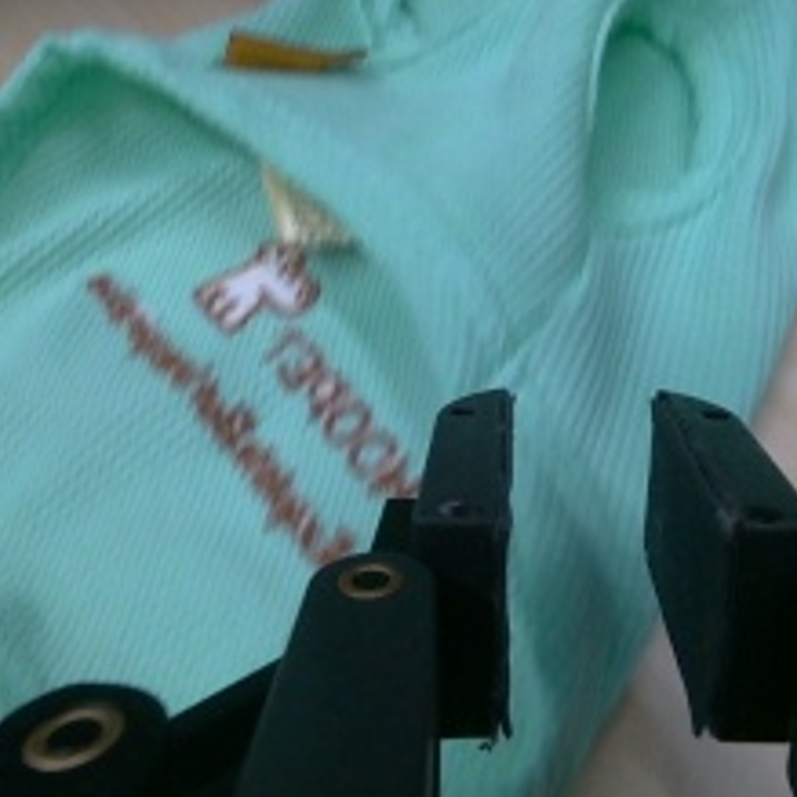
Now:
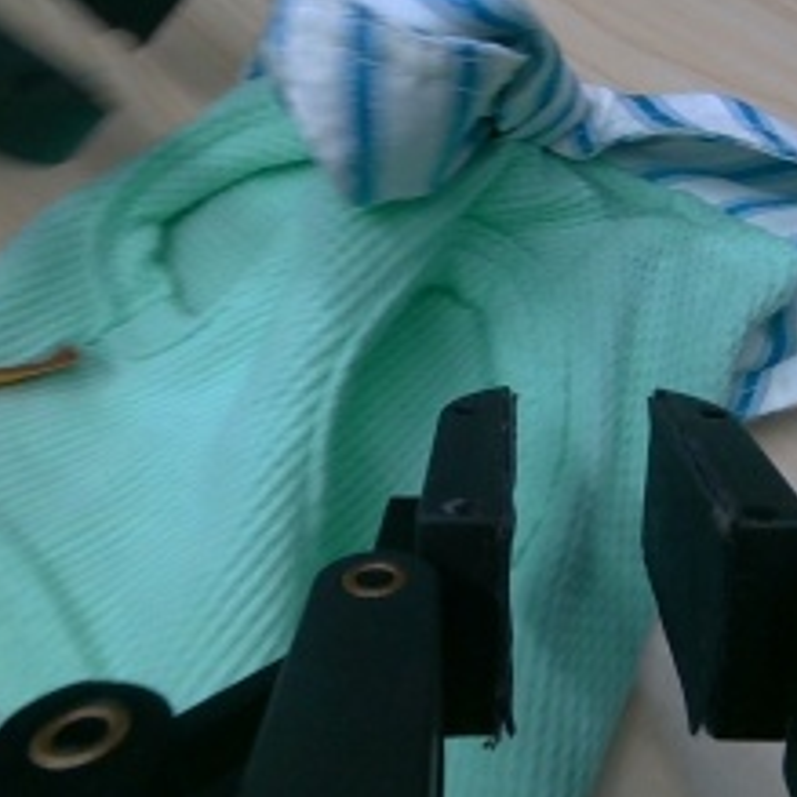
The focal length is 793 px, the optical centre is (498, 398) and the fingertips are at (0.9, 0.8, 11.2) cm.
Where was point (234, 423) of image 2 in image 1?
[505, 97]
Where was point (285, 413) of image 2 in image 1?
[549, 91]
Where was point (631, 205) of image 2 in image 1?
out of view
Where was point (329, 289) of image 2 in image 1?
[555, 12]
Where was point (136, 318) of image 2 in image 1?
[392, 44]
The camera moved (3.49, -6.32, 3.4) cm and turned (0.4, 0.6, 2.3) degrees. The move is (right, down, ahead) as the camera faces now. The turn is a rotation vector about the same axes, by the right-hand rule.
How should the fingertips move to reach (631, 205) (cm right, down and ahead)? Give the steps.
In image 1: out of view, so can't triangulate
Depth: about 15.1 cm
Right of the camera = (x - centre x) * depth / focal length = (631 - 498) * 15.1 / 793 = 2.5 cm
Down from the camera = (y - centre y) * depth / focal length = (205 - 398) * 15.1 / 793 = -3.7 cm
From the fingertips = (right, down, depth) - fingertips = (2.5, -3.7, 15.1) - (0.9, 0.8, 11.2) = (1.6, -4.5, 3.9) cm
Between the fingers? no
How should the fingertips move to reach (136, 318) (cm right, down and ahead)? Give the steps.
In image 1: (392, 44)
Lens distortion: small
Corrected for the turn = (392, 44) rotated by (-0.4, -0.6, -2.3) degrees = (370, 55)
Disparity in y = 55 - 318 = -263 px
Pixels from centre = 55 - 398 = -343 px
Depth = (focal length * move down - pixels from centre * move ahead) / disparity = (793 * (-6.32) - (-343) * 3.4) / (-263) = (-5011.76 - (-1166.2)) / (-263) = -3845.56 / (-263) = 14.6 cm
Right of the camera = (x - centre x) * depth / focal length = (136 - 498) * 14.6 / 793 = -6.7 cm
Down from the camera = (y - centre y) * depth / focal length = (318 - 398) * 14.6 / 793 = -1.5 cm
From the fingertips = (right, down, depth) - fingertips = (-6.7, -1.5, 14.6) - (0.9, 0.8, 11.2) = (-7.6, -2.3, 3.4) cm
Between the fingers? no
